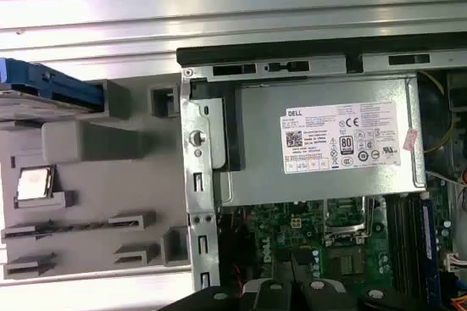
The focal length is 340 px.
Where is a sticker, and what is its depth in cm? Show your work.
Position in the image: (325, 138)
Endpoints: (281, 141), (397, 132)
Apparent size = √((397 − 281)² + (141 − 132)²) = 116 px
True size ≈ 7.7 cm
Distance = focal length × true size ÷ apparent size = 340 × 7.7 ÷ 116 = 22.6 cm
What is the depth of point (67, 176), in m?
0.363
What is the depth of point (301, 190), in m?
0.219
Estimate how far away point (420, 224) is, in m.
0.354
